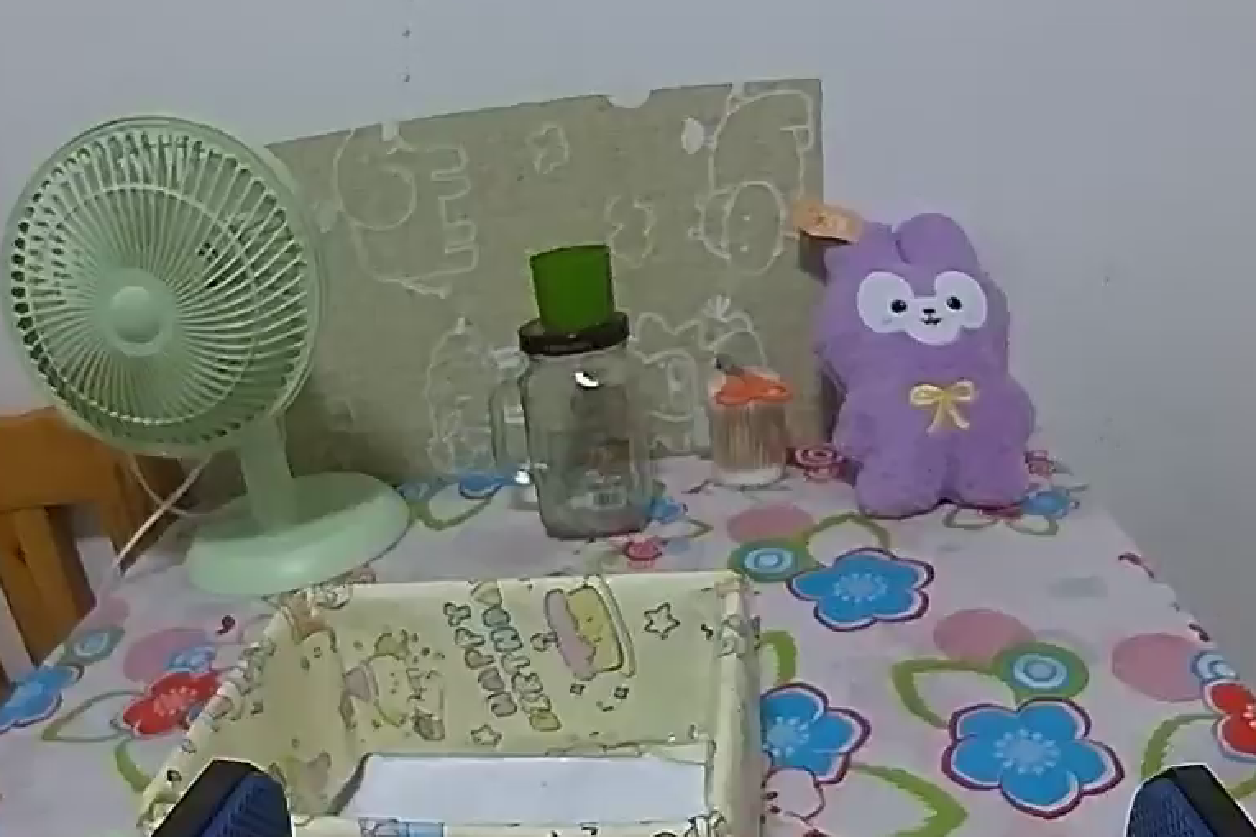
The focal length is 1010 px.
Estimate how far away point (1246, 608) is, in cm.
87.3
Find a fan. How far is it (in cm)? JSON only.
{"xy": [161, 281], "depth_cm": 50.3}
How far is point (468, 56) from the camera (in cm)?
67.6
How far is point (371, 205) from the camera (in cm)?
71.6
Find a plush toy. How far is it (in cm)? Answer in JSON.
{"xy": [910, 327], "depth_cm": 65.5}
